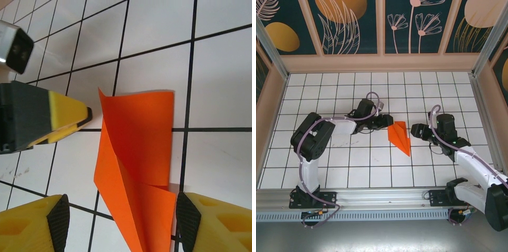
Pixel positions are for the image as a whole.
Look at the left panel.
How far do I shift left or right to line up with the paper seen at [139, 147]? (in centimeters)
2.1cm to the right

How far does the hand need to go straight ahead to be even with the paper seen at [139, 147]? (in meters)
Approx. 0.124m

